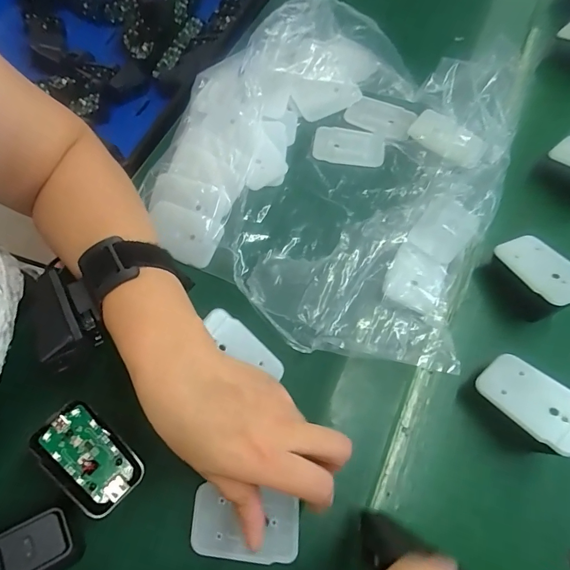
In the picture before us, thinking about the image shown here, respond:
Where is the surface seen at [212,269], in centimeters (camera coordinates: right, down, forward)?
(-6.2, -1.3, 33.1)

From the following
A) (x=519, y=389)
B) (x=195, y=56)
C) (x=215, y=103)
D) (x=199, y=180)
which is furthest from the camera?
(x=195, y=56)

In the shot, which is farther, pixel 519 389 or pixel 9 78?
pixel 519 389

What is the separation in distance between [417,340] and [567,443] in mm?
111

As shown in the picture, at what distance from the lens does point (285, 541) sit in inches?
10.04

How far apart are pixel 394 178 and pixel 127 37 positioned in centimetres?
56.5

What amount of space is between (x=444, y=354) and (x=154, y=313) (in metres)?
0.19

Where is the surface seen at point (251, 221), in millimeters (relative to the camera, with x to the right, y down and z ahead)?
(-31, -57, 355)

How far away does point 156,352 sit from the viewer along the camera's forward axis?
0.21 m

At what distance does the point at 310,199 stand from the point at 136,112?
41.7cm

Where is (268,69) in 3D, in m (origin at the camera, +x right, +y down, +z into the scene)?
(-0.017, -0.209, 0.384)

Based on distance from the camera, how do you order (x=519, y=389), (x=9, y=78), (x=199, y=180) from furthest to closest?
(x=199, y=180), (x=519, y=389), (x=9, y=78)

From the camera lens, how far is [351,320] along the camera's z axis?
1.058ft

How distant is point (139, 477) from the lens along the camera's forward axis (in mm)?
252

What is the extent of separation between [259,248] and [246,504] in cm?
20.0

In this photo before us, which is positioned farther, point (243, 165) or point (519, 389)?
point (243, 165)

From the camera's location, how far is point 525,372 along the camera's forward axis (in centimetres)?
29.6

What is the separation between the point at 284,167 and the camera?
14.60 inches

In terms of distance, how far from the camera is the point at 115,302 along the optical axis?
0.22 m

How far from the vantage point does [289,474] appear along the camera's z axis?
207mm

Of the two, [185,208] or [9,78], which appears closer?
[9,78]

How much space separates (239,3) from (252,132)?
48.3 cm

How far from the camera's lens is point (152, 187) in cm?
34.7
